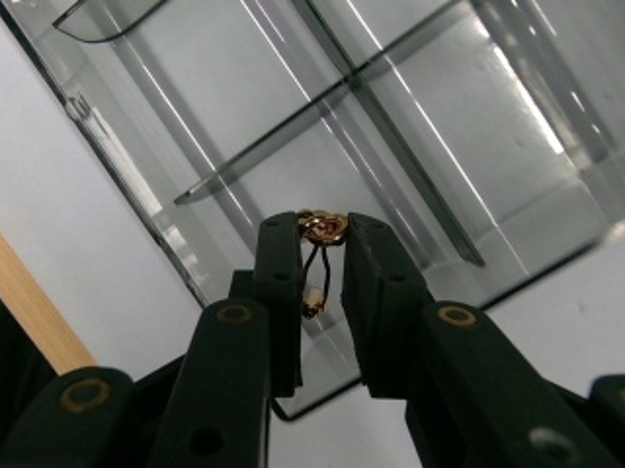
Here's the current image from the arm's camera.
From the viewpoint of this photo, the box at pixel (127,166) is 13.7cm away.
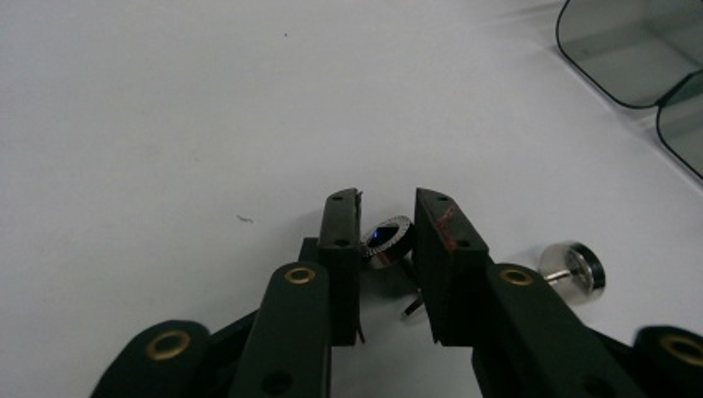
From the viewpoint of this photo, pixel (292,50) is 15.8cm away.
